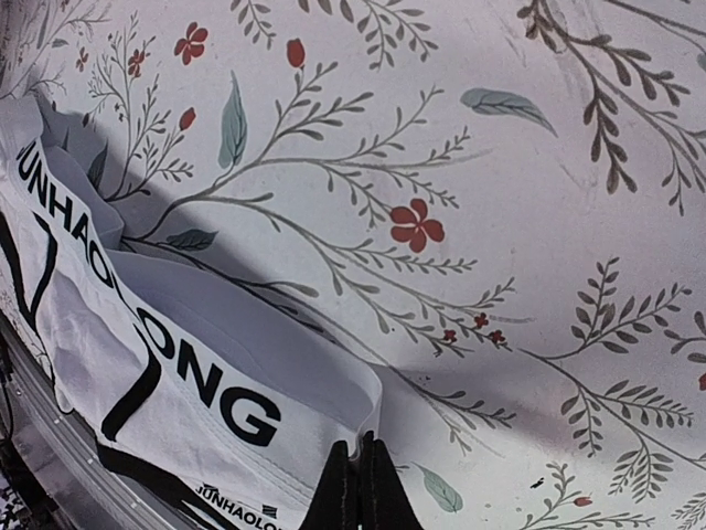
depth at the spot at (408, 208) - 4 inches
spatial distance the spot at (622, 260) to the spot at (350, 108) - 3 inches
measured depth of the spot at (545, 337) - 4 inches
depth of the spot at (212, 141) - 5 inches
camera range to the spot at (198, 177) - 5 inches
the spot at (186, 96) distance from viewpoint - 5 inches
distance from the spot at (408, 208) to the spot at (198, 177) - 3 inches
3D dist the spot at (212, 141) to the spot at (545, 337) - 5 inches
